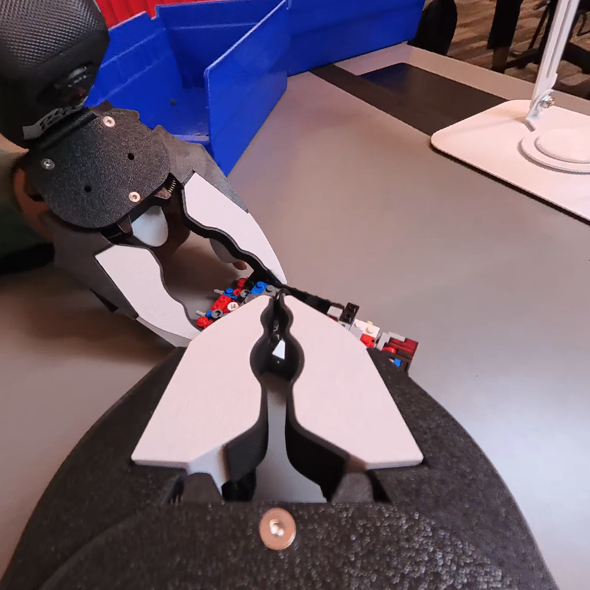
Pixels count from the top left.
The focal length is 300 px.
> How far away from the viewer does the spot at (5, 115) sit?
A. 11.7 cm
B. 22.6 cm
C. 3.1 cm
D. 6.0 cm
A.
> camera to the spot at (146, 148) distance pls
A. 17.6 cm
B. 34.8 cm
A.
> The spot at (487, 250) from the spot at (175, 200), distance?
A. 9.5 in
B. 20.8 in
A.
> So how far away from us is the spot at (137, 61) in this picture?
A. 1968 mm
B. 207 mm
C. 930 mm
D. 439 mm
D.
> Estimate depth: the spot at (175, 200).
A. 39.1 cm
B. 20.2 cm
B.
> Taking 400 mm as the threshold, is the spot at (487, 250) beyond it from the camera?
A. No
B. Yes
A.
